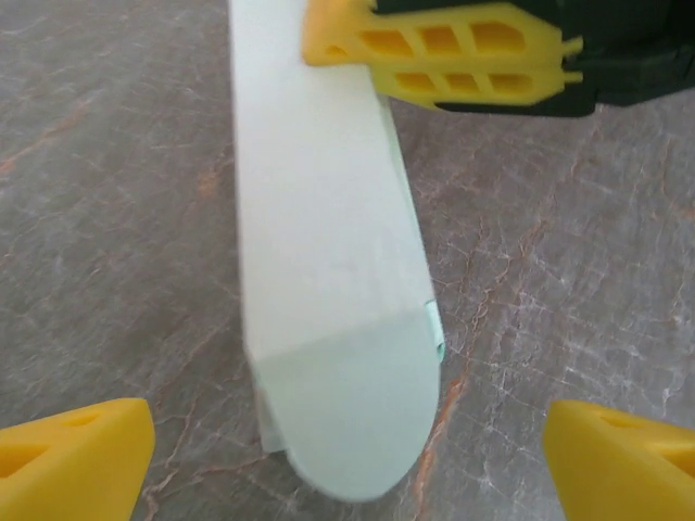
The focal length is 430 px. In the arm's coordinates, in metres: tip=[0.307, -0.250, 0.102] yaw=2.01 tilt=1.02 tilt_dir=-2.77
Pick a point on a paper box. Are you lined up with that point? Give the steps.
Paper box: at (326, 271)
Spot straight below the gripper: (347, 419)
Error right in the image ≈ -0.006 m
Error up in the image ≈ 0.024 m
Image right, in the arm's axes = (cos(yaw), sin(yaw)) = (cos(2.01), sin(2.01)) = (-0.425, 0.905)
Image up, in the arm's axes = (-sin(yaw), cos(yaw)) = (-0.905, -0.425)
Move = error right * image right + error up * image up = -0.006 * (-0.425, 0.905) + 0.024 * (-0.905, -0.425) = (-0.019, -0.016) m
Target = tip + move = (0.307, -0.250) + (-0.019, -0.016) = (0.288, -0.266) m
Distance to move = sqrt((-0.019)^2 + (-0.016)^2) = 0.025 m
Lined up (within 0.02 m)? 0.025 >= 0.02, so no
